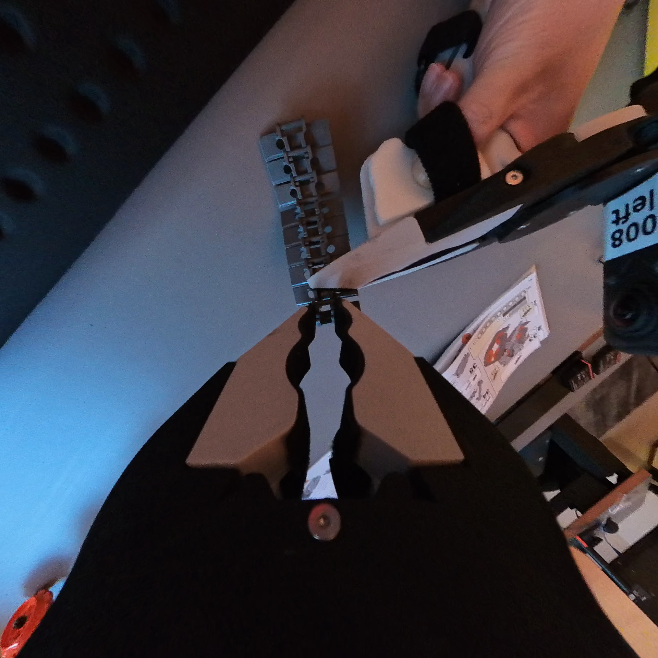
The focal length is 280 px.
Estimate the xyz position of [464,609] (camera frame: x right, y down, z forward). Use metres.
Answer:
(0.020, 0.041, 0.040)

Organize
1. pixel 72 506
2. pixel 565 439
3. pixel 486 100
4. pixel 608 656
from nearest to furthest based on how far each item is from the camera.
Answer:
pixel 608 656 < pixel 486 100 < pixel 72 506 < pixel 565 439

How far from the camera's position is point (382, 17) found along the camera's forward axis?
14.3 centimetres

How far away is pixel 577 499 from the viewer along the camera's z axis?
3.970 feet

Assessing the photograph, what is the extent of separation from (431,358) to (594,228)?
0.216 m

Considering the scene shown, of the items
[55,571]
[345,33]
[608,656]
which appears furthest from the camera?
[55,571]

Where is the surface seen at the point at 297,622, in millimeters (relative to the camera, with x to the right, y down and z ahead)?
(-4, 42, 39)

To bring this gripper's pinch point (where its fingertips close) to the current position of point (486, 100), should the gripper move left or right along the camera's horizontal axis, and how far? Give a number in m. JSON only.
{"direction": "right", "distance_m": 0.066}

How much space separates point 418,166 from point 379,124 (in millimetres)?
64

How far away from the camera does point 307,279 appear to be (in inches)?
6.24

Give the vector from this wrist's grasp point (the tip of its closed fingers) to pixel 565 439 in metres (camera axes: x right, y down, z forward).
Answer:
(1.128, 0.540, 1.159)

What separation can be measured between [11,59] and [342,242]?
13.9 cm

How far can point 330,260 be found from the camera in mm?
155

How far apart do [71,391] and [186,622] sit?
7.79 inches

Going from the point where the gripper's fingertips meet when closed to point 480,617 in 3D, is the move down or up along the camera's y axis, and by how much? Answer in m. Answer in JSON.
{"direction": "down", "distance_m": 0.055}

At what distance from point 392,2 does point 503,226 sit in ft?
0.420

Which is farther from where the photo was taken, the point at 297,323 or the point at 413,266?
the point at 413,266

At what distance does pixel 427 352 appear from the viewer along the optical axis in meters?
0.287

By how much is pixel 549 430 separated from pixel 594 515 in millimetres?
348

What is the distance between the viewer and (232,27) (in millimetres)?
113

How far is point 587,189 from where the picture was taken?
11.0 centimetres

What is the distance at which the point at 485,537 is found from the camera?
0.158 ft

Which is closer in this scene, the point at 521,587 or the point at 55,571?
the point at 521,587

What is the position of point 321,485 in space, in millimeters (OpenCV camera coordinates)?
(-9, 188, 332)

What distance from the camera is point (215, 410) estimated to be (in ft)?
0.251

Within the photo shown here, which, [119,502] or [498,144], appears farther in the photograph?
[498,144]

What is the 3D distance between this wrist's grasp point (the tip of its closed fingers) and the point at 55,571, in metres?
0.343
